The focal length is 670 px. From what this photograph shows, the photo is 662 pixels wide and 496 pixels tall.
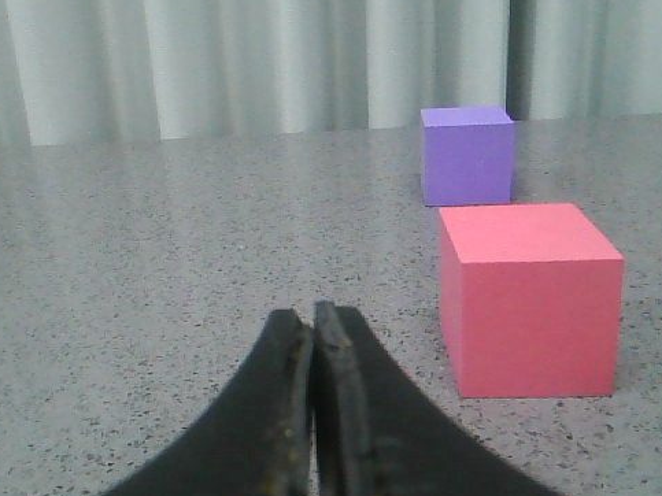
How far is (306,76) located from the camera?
0.704m

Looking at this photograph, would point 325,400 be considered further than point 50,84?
No

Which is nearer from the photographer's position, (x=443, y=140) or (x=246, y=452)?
(x=246, y=452)

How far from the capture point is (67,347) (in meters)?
0.331

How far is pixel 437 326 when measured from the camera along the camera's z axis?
1.088ft

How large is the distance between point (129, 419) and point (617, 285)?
7.77 inches

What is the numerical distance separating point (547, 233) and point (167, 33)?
20.67 inches

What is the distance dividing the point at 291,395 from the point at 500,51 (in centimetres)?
67.4

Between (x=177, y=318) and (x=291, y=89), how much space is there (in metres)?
0.410

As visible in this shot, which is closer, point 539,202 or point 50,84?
point 539,202

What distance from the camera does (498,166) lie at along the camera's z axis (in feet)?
1.549

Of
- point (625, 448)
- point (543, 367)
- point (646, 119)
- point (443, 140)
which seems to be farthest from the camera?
point (646, 119)

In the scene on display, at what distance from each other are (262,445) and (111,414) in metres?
0.226

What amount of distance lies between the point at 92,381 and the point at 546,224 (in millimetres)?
209

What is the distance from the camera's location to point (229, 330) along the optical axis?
0.337 metres

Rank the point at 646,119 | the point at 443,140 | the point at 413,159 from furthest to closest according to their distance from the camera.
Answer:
the point at 646,119 → the point at 413,159 → the point at 443,140

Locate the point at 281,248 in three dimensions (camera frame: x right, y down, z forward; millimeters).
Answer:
(-32, 0, 430)

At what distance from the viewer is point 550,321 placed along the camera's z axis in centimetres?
26.4

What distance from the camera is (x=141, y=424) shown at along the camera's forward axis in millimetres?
274

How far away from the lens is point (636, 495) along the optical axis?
0.229 metres

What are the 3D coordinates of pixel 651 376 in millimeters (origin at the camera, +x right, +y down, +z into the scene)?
(132, 52, 288)

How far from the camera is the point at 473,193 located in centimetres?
48.3

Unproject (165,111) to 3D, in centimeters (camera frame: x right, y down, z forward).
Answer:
(-17.9, -14.7, 71.3)
